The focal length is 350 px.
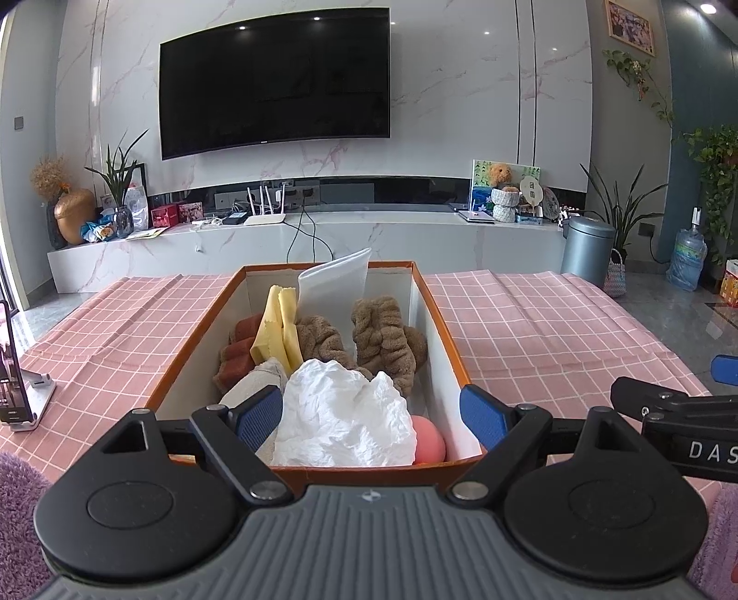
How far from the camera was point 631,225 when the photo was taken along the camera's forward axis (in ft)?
4.95

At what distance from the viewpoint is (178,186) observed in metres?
1.68

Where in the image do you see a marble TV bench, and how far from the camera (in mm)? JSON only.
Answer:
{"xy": [323, 240], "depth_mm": 1582}

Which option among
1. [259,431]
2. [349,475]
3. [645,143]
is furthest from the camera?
[645,143]

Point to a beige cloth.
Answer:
[249, 388]

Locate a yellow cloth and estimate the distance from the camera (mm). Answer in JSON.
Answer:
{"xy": [277, 328], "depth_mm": 326}

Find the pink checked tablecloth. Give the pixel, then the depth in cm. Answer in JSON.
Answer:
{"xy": [554, 333], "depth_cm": 48.9}

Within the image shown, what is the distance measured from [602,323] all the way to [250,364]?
22.06 inches

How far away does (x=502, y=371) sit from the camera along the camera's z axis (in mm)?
412

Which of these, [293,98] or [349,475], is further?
[293,98]

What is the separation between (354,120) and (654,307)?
190.3 cm

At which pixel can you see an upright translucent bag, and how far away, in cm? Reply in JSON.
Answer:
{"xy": [337, 286], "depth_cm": 35.8}

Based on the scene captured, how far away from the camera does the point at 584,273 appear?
1.43 meters

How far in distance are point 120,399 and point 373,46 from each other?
1690 mm

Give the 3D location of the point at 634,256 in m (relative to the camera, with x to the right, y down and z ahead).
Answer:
(1.865, -0.369, 1.895)

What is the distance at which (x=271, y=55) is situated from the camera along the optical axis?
4.242 ft

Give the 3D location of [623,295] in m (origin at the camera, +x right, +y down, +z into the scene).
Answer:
(1.444, -0.077, 1.586)

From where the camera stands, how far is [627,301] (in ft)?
4.99

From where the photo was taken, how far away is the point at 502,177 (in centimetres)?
157.1

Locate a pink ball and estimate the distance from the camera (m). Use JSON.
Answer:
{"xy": [429, 446], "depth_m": 0.255}

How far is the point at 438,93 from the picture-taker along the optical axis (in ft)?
4.89

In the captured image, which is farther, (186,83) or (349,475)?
(186,83)

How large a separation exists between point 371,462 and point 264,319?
0.18m
